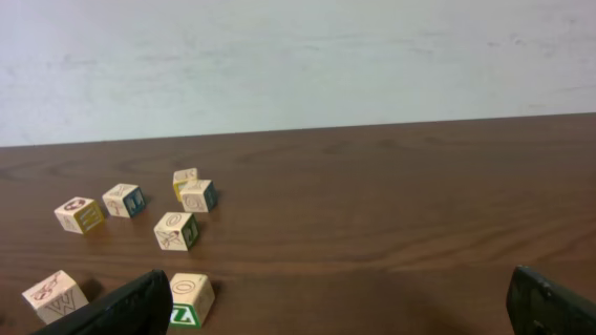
Once the photo is flipped left to right, which side of the frame holds the block @ (55, 296), left or right?
Options: right | left
right
Which side of the image has the block @ (55, 296) in it, left or right?
Options: left | right
left
Should a stitched panorama frame go on the left or right edge to reveal more space on the blue-faced cube @ (124, 200)'s side of the gripper?
Options: right | left
left
Reading the photo row by row from the bottom, which of the blue-faced cube @ (124, 200) or the block @ (55, 296) would you reach first?
Options: the blue-faced cube | the block
the block
